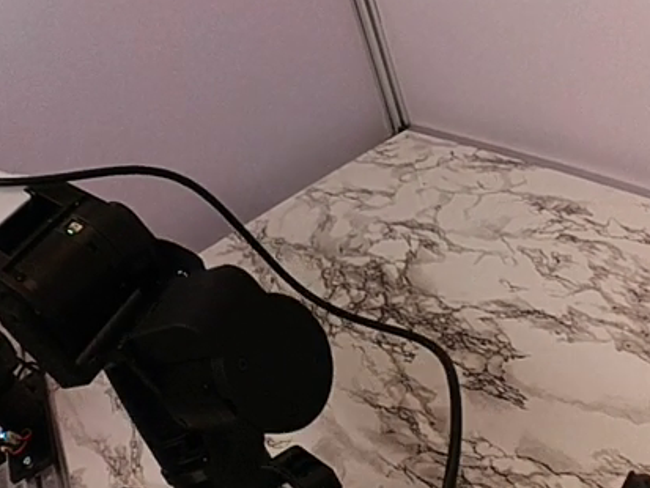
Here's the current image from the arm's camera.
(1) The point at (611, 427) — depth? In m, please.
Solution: Its depth is about 0.36 m.
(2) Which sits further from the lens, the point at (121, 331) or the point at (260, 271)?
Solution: The point at (260, 271) is farther.
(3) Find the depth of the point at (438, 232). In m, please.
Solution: The point at (438, 232) sits about 0.65 m away.
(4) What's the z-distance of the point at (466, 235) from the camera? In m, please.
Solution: Maybe 0.63 m.
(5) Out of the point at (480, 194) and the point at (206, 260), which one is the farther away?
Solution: The farther one is the point at (206, 260).
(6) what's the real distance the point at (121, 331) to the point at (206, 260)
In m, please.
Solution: About 0.57 m, straight-line.
